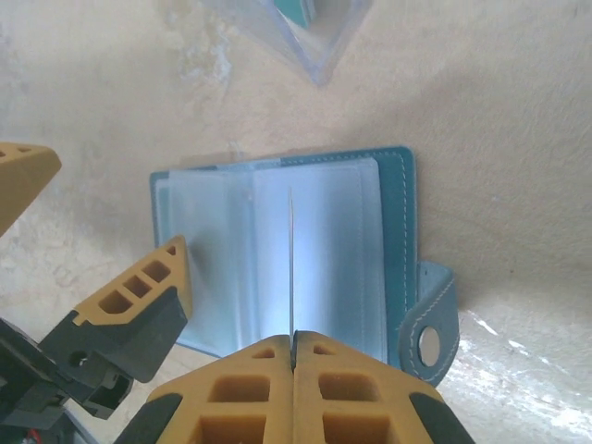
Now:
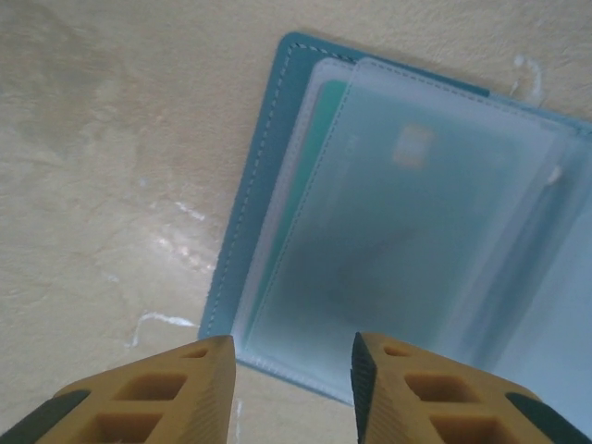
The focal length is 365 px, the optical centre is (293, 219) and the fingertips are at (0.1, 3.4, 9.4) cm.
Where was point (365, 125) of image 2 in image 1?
[176, 203]
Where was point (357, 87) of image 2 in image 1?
[171, 187]
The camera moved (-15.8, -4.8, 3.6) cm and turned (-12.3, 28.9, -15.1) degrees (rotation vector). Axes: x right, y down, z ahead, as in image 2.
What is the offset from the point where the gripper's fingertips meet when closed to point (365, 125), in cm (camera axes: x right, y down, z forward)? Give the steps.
Match in image 1: (176, 203)
Lens distortion: small
Corrected for the turn = (176, 203) rotated by (12.3, -28.9, 15.1) degrees = (-80, 23)
Parallax in x = -80 - 365 = -445 px
Pixels from centre = -80 - 293 = -373 px
Depth = (focal length × move right - pixels from centre × move ahead) / parallax = (365 × (-15.8) - (-373) × 3.6) / (-445) = (-5767 - (-1342.8)) / (-445) = -4424.2 / (-445) = 9.9 cm
Right of the camera = (x - centre x) × depth / focal length = (365 - 293) × 9.9 / 365 = 2.0 cm
Down from the camera = (y - centre y) × depth / focal length = (125 - 219) × 9.9 / 365 = -2.5 cm
From the fingertips = (right, down, depth) - fingertips = (2.0, -2.5, 9.9) - (0.1, 3.4, 9.4) = (1.9, -5.9, 0.5) cm
Between the fingers? no
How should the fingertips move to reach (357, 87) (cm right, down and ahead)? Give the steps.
Match in image 1: (171, 187)
Lens distortion: small
Corrected for the turn = (171, 187) rotated by (12.3, -28.9, 15.1) degrees = (-87, -5)
Parallax in x = -87 - 357 = -444 px
Pixels from centre = -87 - 293 = -380 px
Depth = (focal length × move right - pixels from centre × move ahead) / parallax = (365 × (-15.8) - (-380) × 3.6) / (-444) = (-5767 - (-1368)) / (-444) = -4399 / (-444) = 9.9 cm
Right of the camera = (x - centre x) × depth / focal length = (357 - 293) × 9.9 / 365 = 1.7 cm
Down from the camera = (y - centre y) × depth / focal length = (87 - 219) × 9.9 / 365 = -3.6 cm
From the fingertips = (right, down, depth) - fingertips = (1.7, -3.6, 9.9) - (0.1, 3.4, 9.4) = (1.6, -7.0, 0.5) cm
Between the fingers? no
